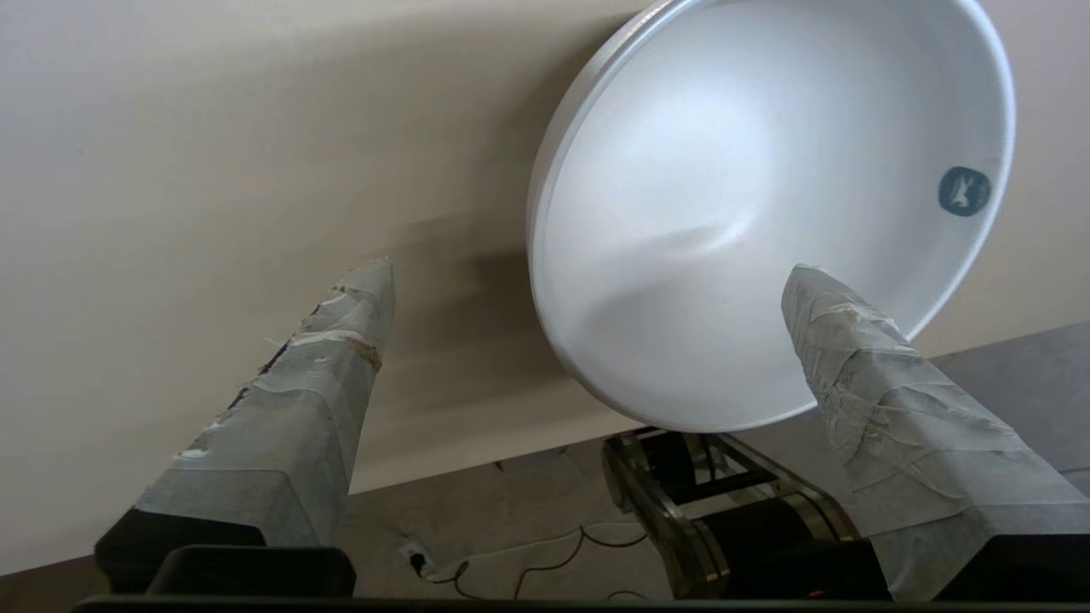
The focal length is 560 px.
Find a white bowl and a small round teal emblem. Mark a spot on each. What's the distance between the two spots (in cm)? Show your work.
White bowl: pixel (781, 133), depth ~ 16.5 cm
Small round teal emblem: pixel (966, 186), depth ~ 13.7 cm
Difference across the image ~ 4.1 cm
Depth difference = 16.5 - 13.7 = 2.8 cm
Distance = sqrt(difference across the image**2 + depth difference**2) = sqrt(4.1**2 + 2.8**2) = 5.0 cm
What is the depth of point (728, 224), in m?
0.179
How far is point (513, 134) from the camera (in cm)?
17.2
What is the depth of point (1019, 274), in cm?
25.4
